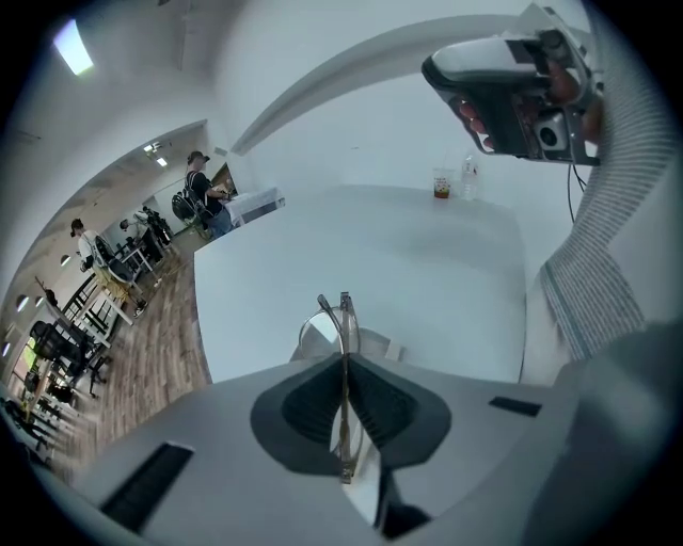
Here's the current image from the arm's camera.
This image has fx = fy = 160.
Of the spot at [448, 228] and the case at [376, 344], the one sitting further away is the spot at [448, 228].
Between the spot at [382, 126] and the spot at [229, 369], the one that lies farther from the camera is the spot at [382, 126].
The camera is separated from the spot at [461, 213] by 443 mm.
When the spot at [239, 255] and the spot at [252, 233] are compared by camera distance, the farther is the spot at [252, 233].
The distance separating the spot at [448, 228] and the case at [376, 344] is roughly 377 mm.
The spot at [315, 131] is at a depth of 928 mm.
